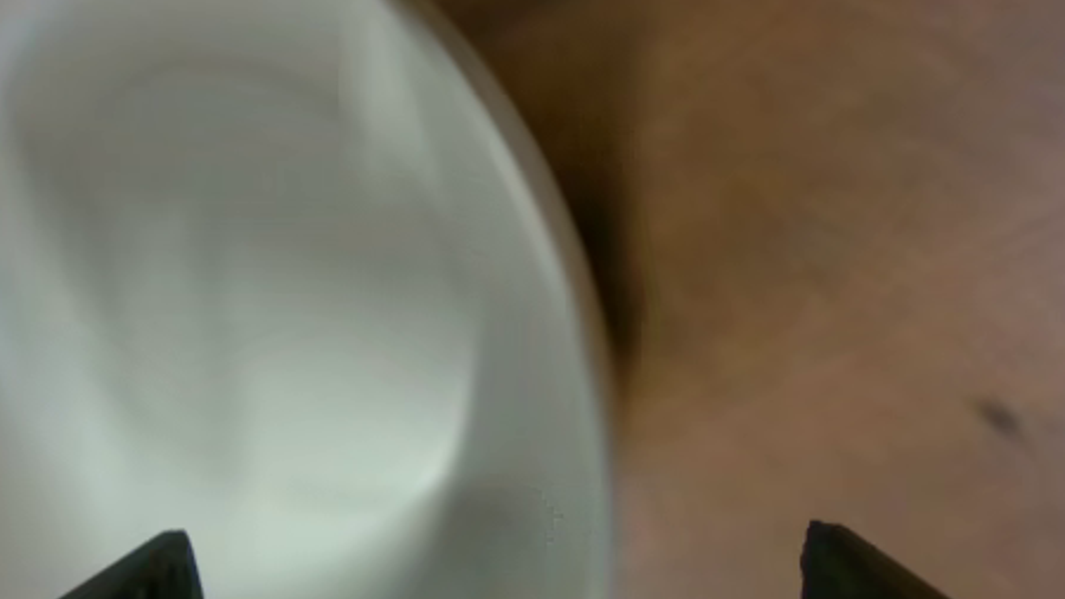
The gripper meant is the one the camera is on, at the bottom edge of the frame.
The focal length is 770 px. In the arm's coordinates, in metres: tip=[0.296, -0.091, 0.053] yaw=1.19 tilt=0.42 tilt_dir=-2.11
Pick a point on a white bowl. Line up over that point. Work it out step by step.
White bowl: at (171, 273)
Going straight down, the gripper lands at: (612, 369)
Gap right in the image ~ -0.106 m
Gap up in the image ~ 0.005 m
Image right, in the arm's axes = (cos(yaw), sin(yaw)) = (cos(1.19), sin(1.19)) = (0.372, 0.928)
Image up, in the arm's axes = (-sin(yaw), cos(yaw)) = (-0.928, 0.372)
Move = gap right * image right + gap up * image up = -0.106 * (0.372, 0.928) + 0.005 * (-0.928, 0.372) = (-0.044, -0.097) m
Goal = tip + move = (0.296, -0.091) + (-0.044, -0.097) = (0.252, -0.188) m
Length of the move = sqrt((-0.044)**2 + (-0.097)**2) = 0.107 m
Lined up before the move (within 0.02 m)? 0.107 >= 0.02, so no
